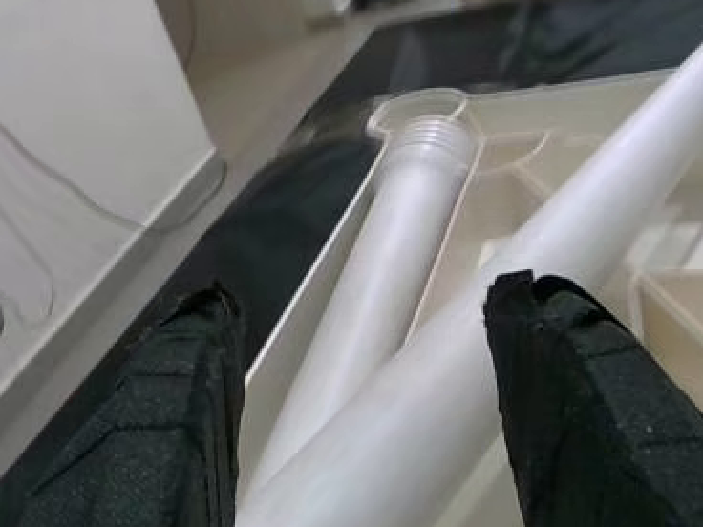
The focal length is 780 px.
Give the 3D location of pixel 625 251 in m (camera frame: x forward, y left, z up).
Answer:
(0.235, -0.081, 0.004)

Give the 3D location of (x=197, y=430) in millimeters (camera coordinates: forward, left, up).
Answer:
(71, 14, -15)

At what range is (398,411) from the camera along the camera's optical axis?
0.179m

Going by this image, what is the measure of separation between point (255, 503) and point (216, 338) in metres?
0.096

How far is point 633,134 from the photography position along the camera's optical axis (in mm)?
260

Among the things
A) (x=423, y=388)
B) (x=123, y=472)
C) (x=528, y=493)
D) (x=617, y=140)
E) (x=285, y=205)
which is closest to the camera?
(x=123, y=472)

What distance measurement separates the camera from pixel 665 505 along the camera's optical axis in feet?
0.209

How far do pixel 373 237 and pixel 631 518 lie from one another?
227 millimetres

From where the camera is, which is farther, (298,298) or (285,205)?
(285,205)

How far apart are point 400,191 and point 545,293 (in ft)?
0.713

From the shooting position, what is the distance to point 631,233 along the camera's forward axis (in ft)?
0.776

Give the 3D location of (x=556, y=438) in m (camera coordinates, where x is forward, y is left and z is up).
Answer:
(0.082, -0.021, -0.018)

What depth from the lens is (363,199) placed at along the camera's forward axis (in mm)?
330

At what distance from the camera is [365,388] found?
0.192m

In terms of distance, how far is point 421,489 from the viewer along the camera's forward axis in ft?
0.569

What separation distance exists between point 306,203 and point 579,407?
1.172 ft

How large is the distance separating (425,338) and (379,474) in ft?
0.131

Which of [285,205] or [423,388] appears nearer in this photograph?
[423,388]

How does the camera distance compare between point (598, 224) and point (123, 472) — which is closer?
point (123, 472)

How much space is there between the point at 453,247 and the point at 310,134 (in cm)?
25.9

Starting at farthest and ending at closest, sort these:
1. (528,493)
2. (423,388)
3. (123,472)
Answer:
(423,388) > (528,493) > (123,472)

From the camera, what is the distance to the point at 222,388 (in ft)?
0.275

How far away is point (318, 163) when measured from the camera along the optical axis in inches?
18.42
